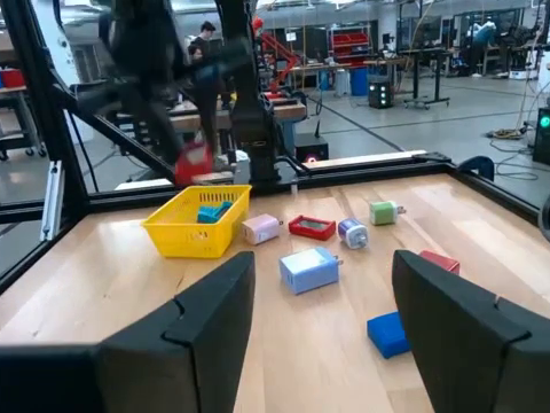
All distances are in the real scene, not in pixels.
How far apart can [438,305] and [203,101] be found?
0.349m

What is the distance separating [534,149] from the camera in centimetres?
328.6

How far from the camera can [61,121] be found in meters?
0.666

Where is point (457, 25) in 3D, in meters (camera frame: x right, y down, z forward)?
(2.569, -2.533, 5.050)

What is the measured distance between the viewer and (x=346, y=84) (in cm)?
585.4

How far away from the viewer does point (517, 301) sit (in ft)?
1.170

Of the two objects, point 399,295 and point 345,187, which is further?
point 345,187

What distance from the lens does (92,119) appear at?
660 mm

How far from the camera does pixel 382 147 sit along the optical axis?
4000 millimetres

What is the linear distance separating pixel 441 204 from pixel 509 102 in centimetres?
569.7

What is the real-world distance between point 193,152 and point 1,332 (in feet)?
0.934

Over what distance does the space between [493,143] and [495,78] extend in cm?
230.9

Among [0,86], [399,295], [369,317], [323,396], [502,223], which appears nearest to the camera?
[399,295]

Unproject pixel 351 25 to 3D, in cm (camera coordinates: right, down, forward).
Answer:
(104.5, -246.3, 499.9)

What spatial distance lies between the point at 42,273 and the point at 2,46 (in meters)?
5.098

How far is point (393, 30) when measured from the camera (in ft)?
16.545

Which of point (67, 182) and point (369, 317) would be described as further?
point (67, 182)

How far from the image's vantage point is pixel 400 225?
0.538 metres

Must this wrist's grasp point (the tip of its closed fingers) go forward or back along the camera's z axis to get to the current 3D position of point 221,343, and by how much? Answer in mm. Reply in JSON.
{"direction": "back", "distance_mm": 34}

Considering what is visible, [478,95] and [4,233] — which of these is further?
[478,95]

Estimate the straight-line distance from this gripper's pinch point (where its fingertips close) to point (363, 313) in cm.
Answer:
28.5

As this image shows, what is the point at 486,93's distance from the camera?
221.42 inches

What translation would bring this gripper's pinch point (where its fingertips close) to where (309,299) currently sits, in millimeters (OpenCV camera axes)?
(22, 82, 291)

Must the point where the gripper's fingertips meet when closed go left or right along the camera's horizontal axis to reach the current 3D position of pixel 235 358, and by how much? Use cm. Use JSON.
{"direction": "left", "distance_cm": 2.5}

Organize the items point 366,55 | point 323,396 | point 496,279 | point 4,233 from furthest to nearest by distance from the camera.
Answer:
point 366,55
point 4,233
point 496,279
point 323,396

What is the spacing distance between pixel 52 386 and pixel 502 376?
63mm

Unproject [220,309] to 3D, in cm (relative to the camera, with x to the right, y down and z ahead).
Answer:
(-1.0, 2.0, 7.3)
